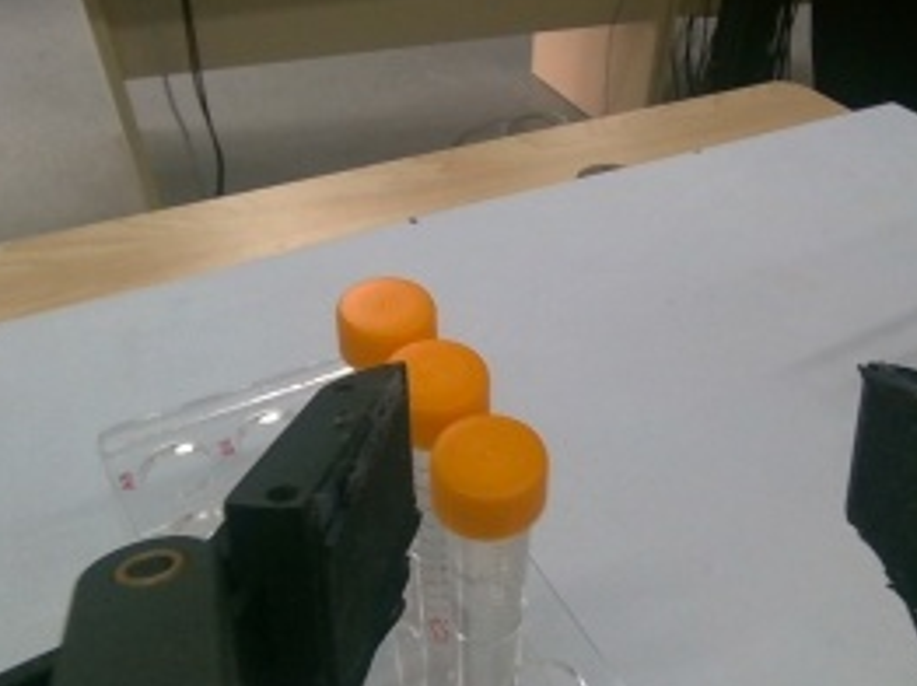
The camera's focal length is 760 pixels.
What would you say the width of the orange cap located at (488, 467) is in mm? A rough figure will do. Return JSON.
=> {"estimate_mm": 19}
